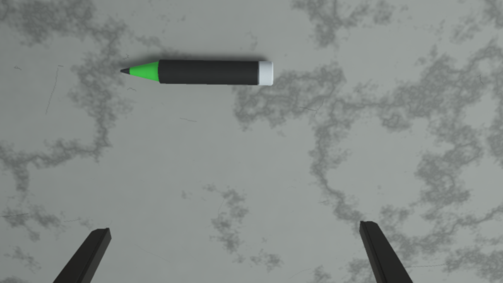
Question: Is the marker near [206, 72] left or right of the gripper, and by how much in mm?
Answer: 26 millimeters left

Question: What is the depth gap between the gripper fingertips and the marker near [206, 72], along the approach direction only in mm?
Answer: Roughly 148 millimeters

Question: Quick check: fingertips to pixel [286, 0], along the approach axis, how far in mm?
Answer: Roughly 163 millimeters

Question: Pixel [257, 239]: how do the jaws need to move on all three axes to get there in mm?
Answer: 6 millimeters right, 142 millimeters down, 165 millimeters forward

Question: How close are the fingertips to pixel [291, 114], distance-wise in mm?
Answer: Roughly 169 millimeters

